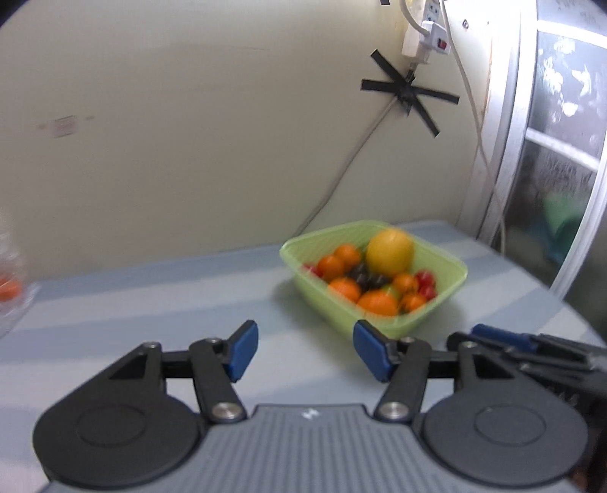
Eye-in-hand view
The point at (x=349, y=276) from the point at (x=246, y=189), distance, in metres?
0.189
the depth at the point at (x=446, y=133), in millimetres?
466
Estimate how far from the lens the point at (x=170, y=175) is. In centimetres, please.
32.5
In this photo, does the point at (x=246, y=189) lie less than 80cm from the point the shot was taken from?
yes
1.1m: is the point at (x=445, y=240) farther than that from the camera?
no
